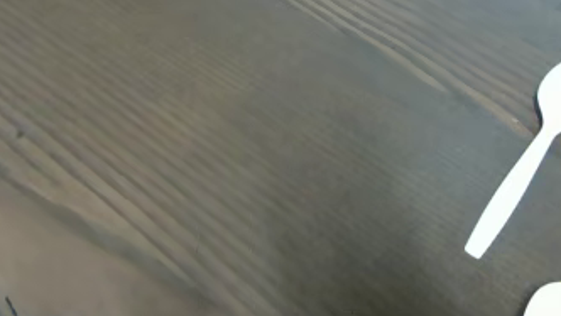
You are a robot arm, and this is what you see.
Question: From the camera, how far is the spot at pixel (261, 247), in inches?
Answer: About 9.3 inches

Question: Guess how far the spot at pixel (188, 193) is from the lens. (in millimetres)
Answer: About 249 millimetres

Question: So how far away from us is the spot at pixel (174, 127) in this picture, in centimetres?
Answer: About 27.2 centimetres

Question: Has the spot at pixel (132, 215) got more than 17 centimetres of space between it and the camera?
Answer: Yes

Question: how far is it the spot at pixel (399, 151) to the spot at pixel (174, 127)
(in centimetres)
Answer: About 11.4 centimetres

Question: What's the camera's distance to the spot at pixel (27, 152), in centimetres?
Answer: About 25.1 centimetres

